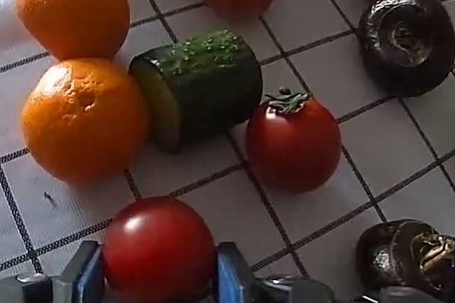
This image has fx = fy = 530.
Prompt: Find the cucumber chunk and give the pixel. It may not be in the frame, in which case answer "NOT_FOUND".
Response: <200, 87>

